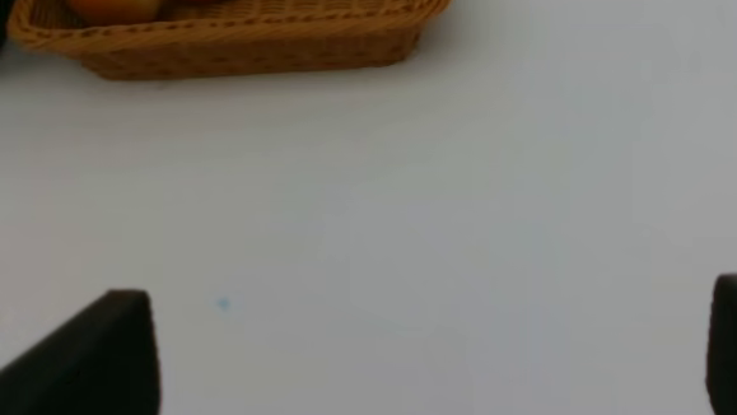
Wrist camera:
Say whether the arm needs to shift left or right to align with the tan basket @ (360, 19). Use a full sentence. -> In the photo, the tan basket @ (360, 19) is found to the left of the gripper.
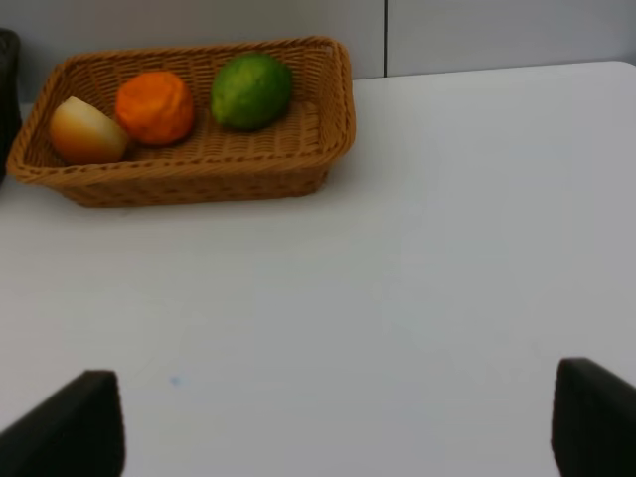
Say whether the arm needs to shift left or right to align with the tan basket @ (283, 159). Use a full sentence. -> In the photo, the tan basket @ (283, 159) is found to the left of the gripper.
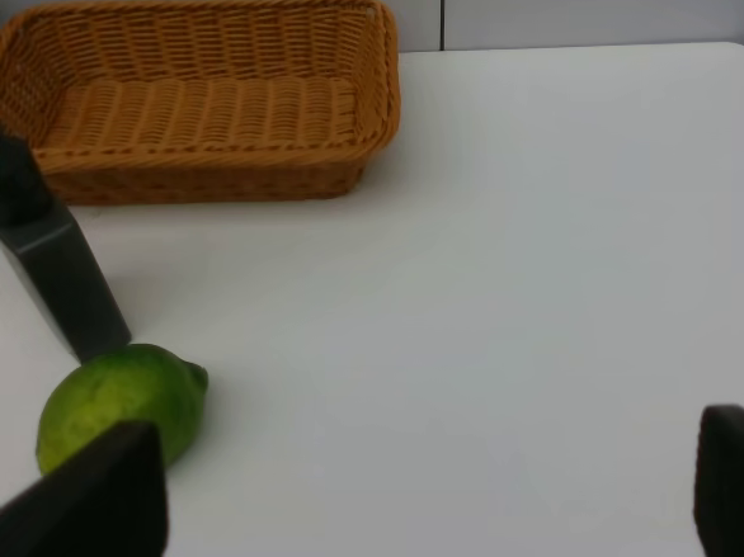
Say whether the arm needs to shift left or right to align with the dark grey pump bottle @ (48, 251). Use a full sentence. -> In the photo, the dark grey pump bottle @ (48, 251) is found to the left of the gripper.
